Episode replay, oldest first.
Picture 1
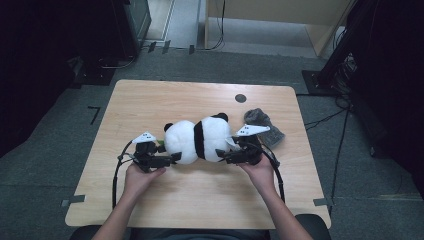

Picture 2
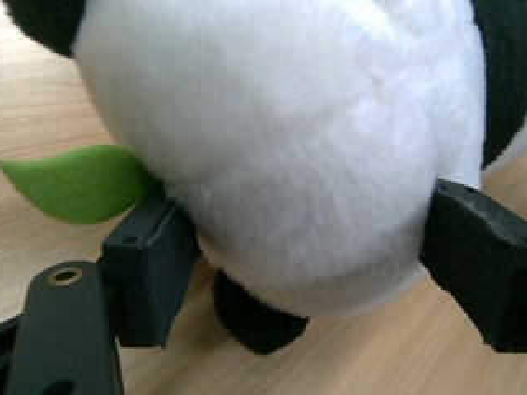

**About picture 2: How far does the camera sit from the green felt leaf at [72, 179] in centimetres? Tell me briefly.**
It's 8.5 centimetres away.

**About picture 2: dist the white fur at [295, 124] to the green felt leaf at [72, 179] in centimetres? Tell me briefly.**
Looks like 5.4 centimetres.

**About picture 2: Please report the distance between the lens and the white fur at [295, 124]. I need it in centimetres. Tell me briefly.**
That's 8.5 centimetres.

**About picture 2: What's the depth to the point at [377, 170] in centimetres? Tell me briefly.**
I'd estimate 9.0 centimetres.

